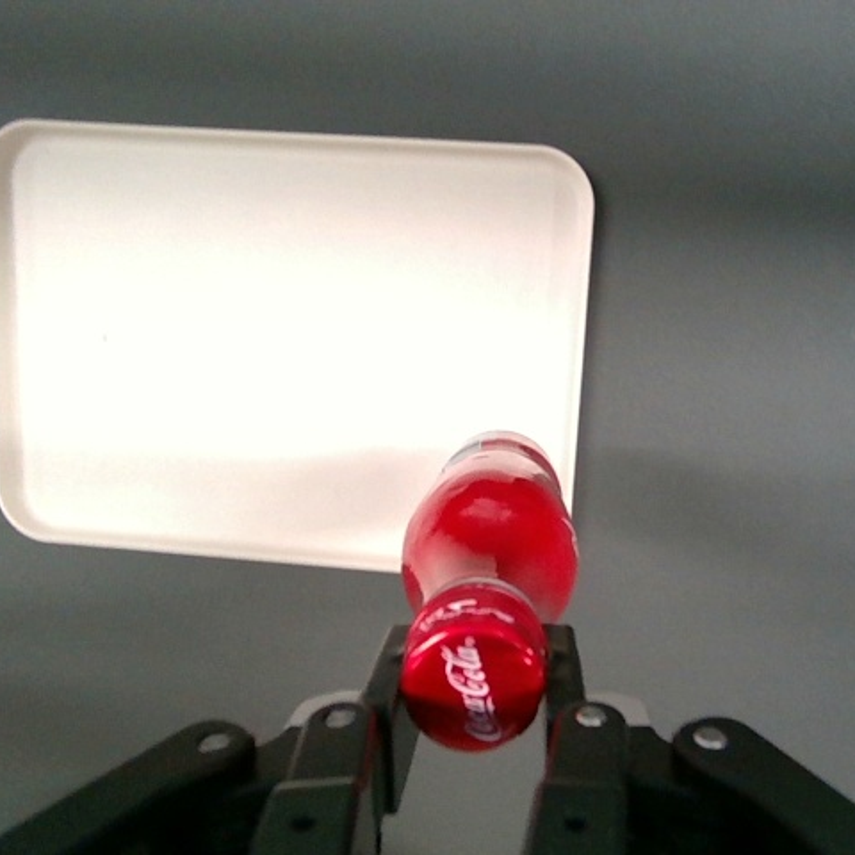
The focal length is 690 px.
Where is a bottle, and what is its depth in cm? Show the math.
Pixel: (490, 560)
Opposite edges: (404, 589), (570, 591)
Span in pixels = sqrt((570 - 404)**2 + (591 - 589)**2) = 166 px
Real span ~ 4.3 cm
Depth = focal length * real span / span in pixels = 690 * 4.3 / 166 = 17.9 cm
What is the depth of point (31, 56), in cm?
41.8
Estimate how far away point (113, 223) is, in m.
0.430
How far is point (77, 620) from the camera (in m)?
0.469
